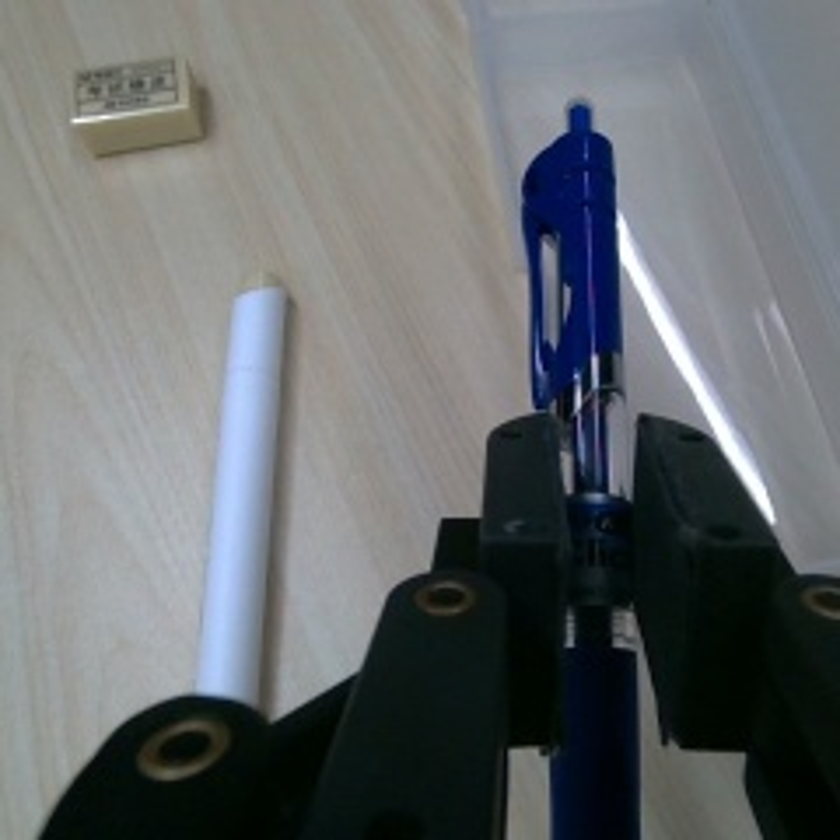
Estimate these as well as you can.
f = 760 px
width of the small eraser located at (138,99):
2.3 centimeters
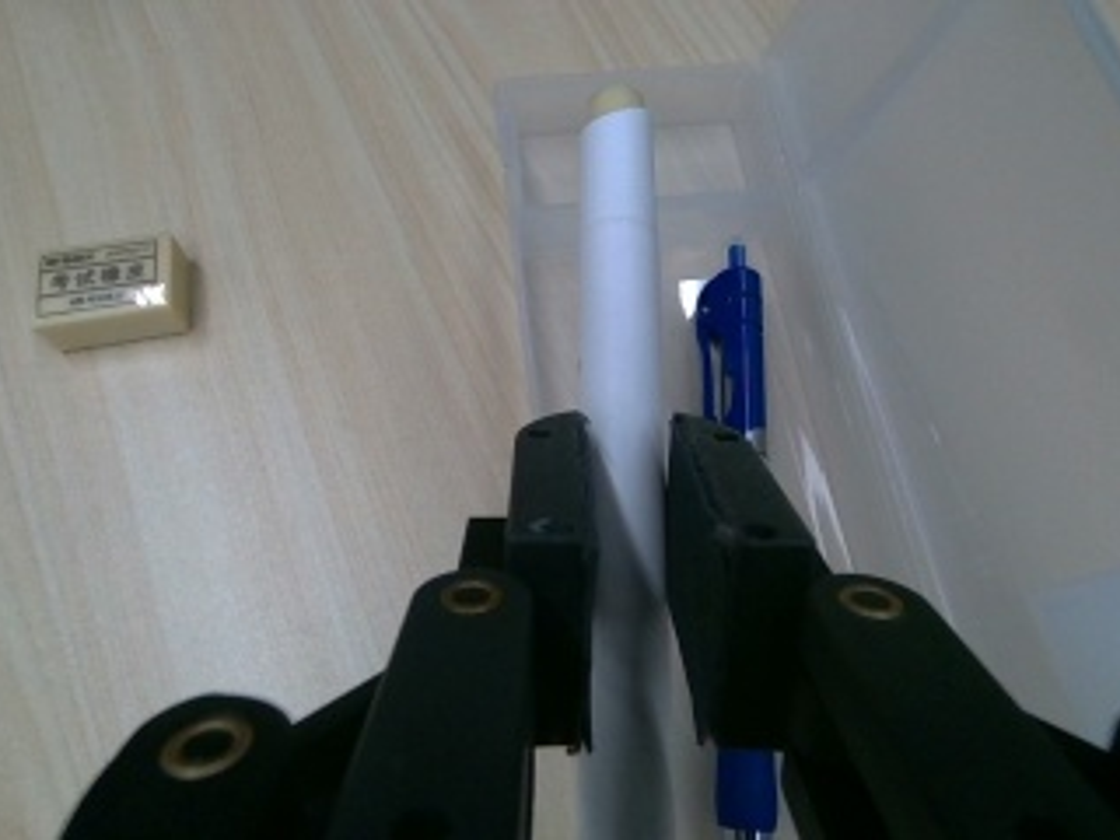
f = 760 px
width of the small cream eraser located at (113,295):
2.4 centimeters
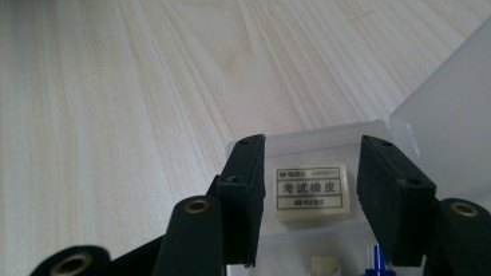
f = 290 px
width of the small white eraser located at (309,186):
3.1 centimeters
